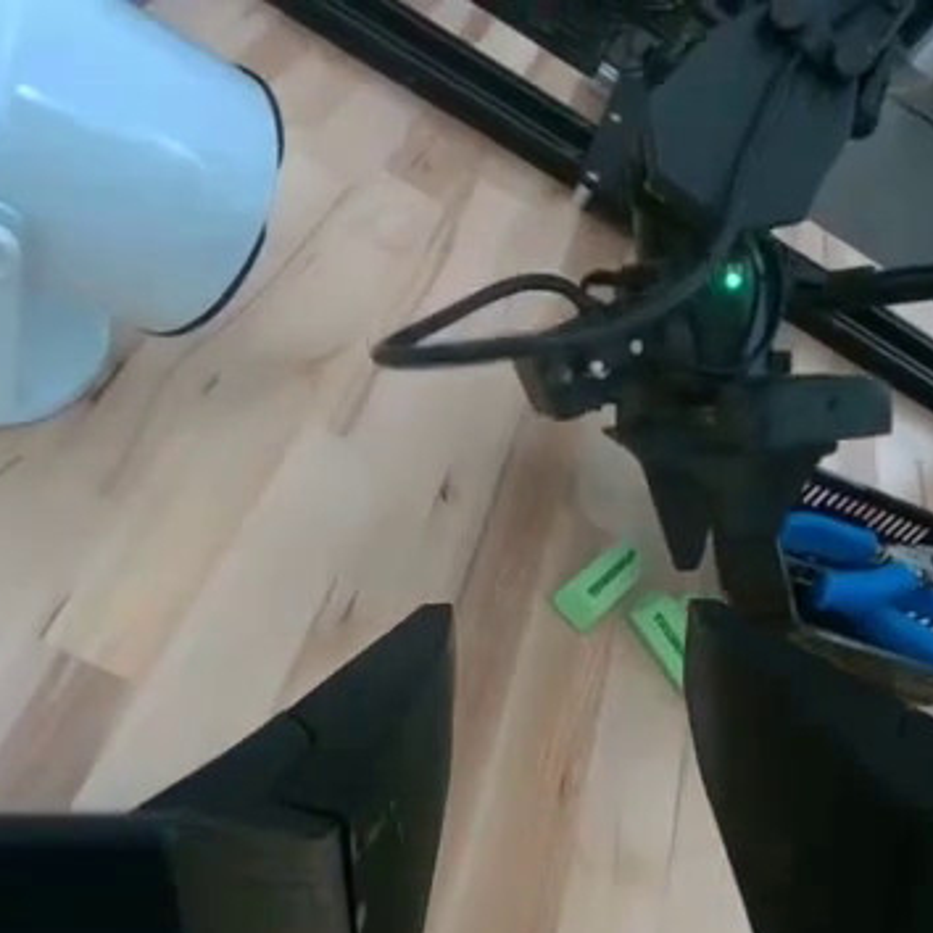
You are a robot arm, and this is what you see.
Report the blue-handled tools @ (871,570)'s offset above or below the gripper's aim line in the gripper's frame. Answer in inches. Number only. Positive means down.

5.3

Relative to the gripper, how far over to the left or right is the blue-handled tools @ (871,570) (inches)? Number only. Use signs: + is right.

7.0

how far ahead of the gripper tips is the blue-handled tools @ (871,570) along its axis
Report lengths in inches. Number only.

11.8

